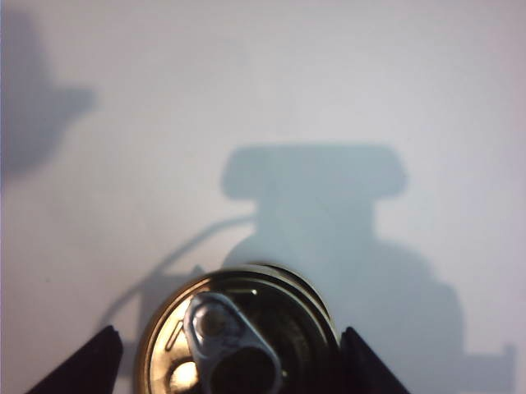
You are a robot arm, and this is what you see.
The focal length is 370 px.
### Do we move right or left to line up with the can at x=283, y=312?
Right

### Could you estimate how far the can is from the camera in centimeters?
9.7 centimeters

